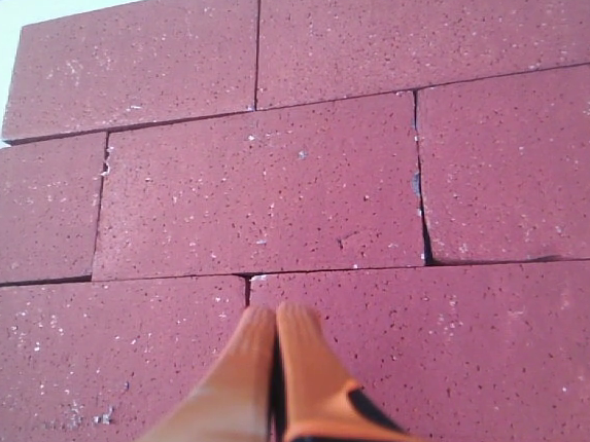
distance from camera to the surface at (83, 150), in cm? approximately 40.5 cm
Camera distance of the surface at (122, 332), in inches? approximately 14.0 in
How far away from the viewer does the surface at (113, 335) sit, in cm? approximately 35.7 cm
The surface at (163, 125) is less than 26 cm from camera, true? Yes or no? no
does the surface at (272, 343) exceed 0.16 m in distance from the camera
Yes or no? no
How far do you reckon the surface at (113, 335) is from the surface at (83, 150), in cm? approximately 15.2 cm
